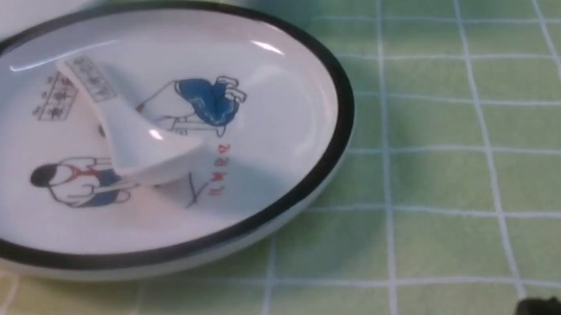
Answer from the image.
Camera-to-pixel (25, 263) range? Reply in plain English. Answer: Approximately 26.3 centimeters.
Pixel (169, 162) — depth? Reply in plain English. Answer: I'd estimate 28.3 centimeters.
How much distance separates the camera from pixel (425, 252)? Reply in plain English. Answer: It's 28.2 centimeters away.
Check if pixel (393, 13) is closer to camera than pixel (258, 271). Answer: No
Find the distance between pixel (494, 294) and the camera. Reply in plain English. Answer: About 26.5 centimeters.
